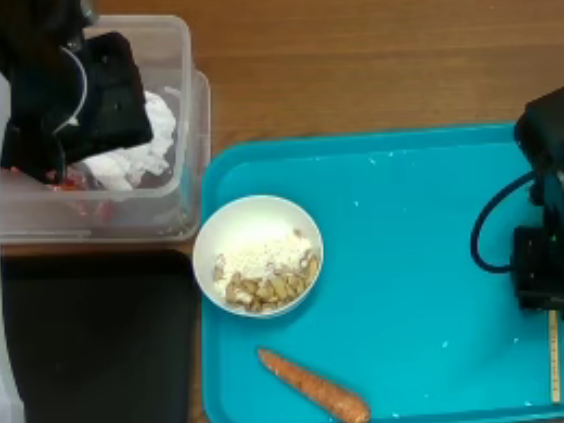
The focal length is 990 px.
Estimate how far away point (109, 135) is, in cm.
63.1
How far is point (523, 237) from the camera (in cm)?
85.0
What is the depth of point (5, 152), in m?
0.636
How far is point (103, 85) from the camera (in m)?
0.633
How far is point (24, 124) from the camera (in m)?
0.589
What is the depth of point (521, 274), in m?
0.831
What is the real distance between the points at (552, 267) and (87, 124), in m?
0.384
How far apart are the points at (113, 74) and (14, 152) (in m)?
0.082
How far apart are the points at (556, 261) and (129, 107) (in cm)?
36.0
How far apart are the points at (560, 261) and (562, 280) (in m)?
0.023
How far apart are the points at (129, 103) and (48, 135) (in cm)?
5.3
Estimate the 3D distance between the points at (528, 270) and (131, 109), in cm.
35.7
